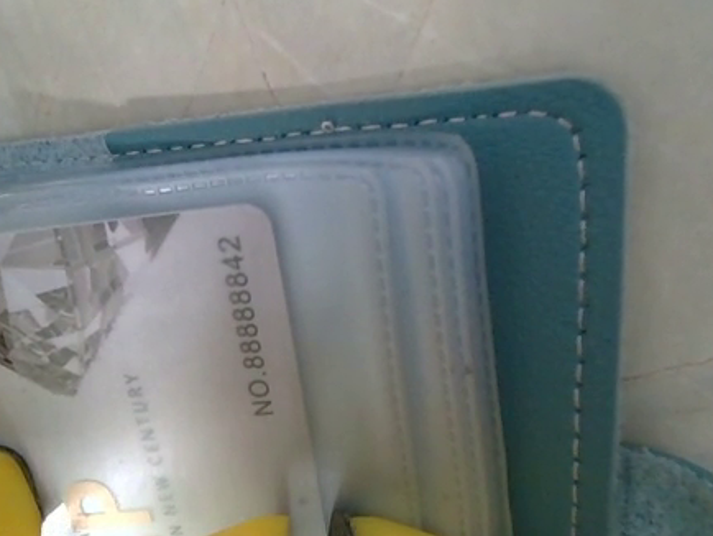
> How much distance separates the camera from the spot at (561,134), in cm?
6.3cm
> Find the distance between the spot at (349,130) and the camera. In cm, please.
7.0cm
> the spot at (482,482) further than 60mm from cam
yes
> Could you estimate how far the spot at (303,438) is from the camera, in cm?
8.1cm
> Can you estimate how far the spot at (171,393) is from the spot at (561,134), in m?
0.054m
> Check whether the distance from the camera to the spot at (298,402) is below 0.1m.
yes
